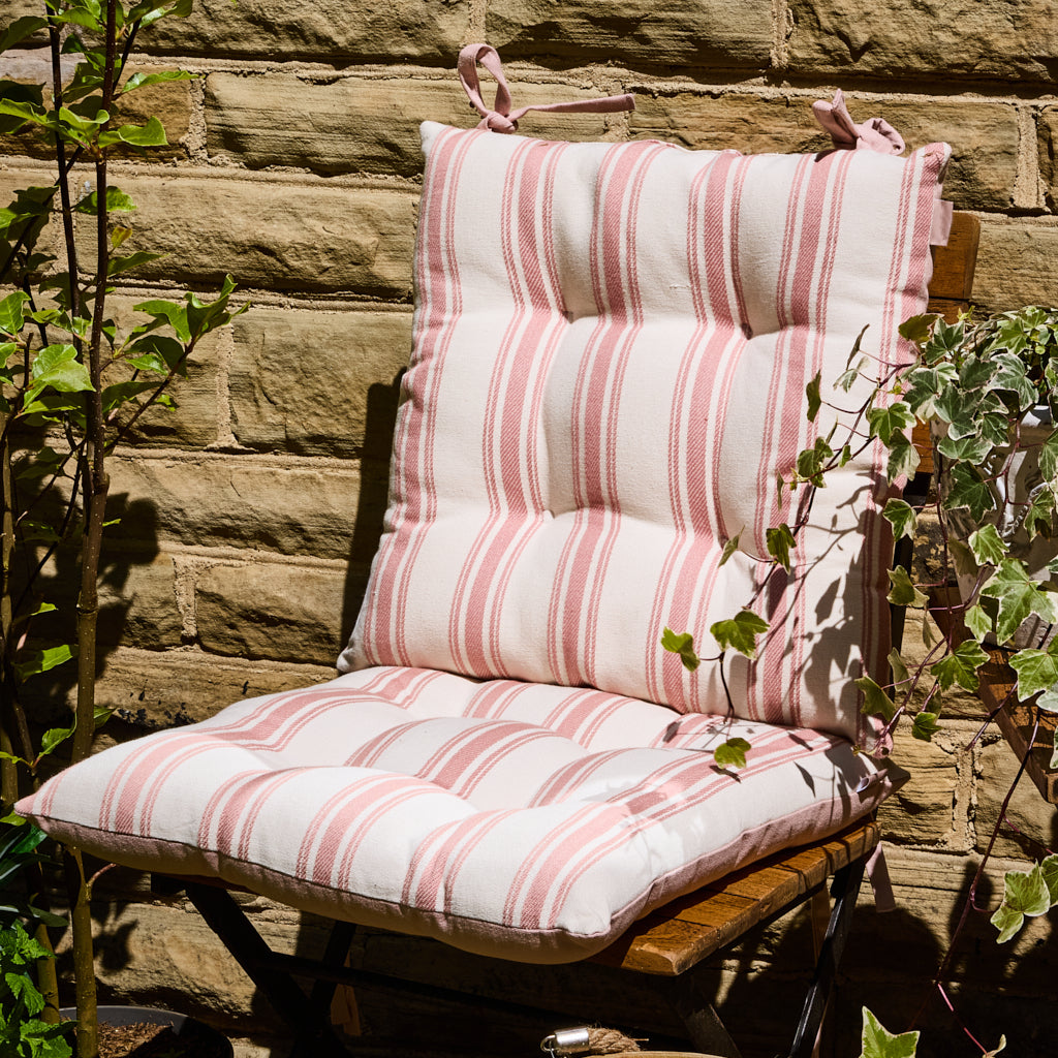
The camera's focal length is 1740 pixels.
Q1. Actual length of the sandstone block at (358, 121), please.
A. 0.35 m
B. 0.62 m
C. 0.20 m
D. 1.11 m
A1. A.

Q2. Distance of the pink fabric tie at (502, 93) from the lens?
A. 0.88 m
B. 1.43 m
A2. B.

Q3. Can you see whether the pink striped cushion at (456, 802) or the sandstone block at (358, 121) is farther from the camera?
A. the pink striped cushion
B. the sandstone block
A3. B.

